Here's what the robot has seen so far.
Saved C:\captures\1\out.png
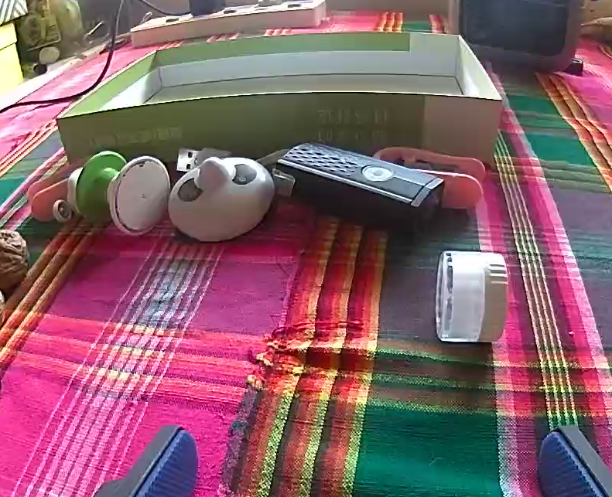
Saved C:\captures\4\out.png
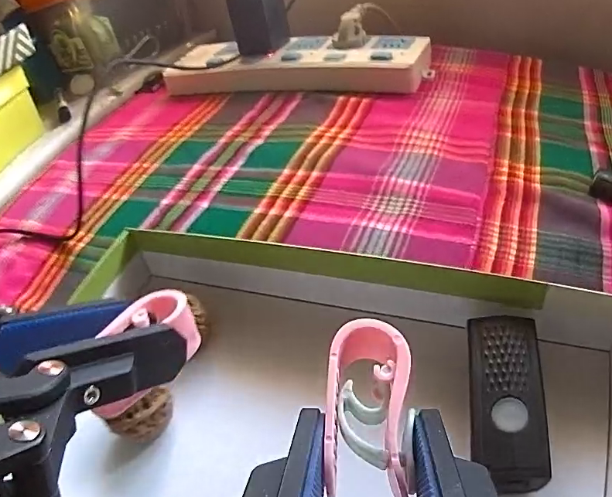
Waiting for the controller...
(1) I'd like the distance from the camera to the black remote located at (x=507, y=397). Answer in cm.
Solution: 14.5
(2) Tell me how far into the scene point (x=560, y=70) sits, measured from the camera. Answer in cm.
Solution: 37.5
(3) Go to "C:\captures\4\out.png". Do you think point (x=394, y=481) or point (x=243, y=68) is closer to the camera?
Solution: point (x=394, y=481)
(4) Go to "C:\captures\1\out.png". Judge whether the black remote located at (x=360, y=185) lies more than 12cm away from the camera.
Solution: yes
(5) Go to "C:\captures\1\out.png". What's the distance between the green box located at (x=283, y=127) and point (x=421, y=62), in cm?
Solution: 16.2
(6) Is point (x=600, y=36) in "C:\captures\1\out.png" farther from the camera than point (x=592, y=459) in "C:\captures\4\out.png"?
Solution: yes
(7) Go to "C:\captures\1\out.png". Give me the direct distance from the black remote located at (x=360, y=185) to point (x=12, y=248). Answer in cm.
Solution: 14.9
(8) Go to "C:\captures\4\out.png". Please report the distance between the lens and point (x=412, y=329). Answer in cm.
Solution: 19.7
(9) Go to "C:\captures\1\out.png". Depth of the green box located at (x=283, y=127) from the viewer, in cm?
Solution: 23.0
